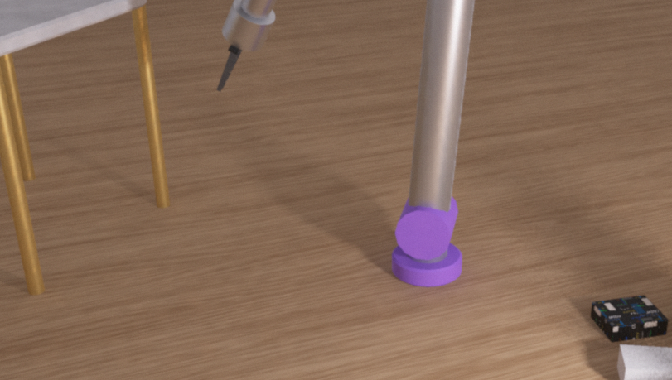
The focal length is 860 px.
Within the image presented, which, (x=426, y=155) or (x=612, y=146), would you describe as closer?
(x=426, y=155)

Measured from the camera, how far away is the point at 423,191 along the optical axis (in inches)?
57.56

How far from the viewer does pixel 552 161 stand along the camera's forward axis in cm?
199.9

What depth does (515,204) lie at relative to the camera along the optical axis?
70.81 inches

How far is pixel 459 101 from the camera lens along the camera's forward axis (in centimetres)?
140.0

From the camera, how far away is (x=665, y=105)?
2325mm

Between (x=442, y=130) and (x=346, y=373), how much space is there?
421 mm

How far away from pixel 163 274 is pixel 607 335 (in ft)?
2.562

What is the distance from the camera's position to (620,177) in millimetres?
1907

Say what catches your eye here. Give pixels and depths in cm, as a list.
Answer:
- box (629, 318): 135.0 cm

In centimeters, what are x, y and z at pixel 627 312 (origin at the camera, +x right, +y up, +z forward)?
(46.3, -19.5, 136.5)

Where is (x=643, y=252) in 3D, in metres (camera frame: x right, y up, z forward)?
(0.572, -0.116, 1.600)

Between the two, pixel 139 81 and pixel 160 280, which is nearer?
pixel 160 280

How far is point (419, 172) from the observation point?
1453mm

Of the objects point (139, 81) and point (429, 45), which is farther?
point (139, 81)

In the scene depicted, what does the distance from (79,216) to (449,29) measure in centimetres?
91.4

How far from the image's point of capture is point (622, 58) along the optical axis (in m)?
2.740

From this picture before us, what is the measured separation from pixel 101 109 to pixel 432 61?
134.7cm
